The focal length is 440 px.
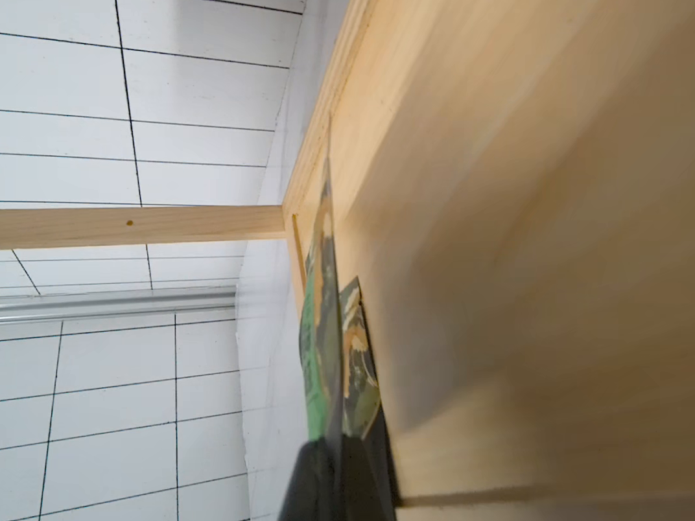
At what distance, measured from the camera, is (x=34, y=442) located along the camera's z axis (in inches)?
24.03

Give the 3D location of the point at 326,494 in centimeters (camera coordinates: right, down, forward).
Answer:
(-0.4, 3.8, 8.0)

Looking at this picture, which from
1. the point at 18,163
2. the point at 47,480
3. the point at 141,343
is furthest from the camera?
the point at 141,343

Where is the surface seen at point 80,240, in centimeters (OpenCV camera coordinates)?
(-15.2, -1.2, 24.1)

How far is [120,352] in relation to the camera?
69.2 cm

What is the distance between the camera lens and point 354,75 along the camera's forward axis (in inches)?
7.04

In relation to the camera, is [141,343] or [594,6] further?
[141,343]

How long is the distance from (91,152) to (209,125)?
4.91 inches

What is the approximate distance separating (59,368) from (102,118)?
17.01 inches

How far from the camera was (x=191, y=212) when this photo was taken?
260 mm

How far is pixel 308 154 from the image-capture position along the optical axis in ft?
0.777

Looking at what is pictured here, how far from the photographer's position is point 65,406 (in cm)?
64.0

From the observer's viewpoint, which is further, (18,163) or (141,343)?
(141,343)

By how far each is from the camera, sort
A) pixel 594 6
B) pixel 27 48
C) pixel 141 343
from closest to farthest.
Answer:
pixel 594 6
pixel 27 48
pixel 141 343

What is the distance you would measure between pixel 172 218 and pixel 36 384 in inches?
21.82

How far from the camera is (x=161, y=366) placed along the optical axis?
27.72 inches

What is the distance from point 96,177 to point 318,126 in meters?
0.352

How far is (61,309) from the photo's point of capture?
0.672m

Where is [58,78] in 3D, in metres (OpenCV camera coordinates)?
(-0.244, -0.144, 0.344)

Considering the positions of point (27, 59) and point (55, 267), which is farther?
point (55, 267)

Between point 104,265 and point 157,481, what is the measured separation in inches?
11.73

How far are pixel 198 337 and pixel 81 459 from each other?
0.715 feet

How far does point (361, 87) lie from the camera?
0.171 m
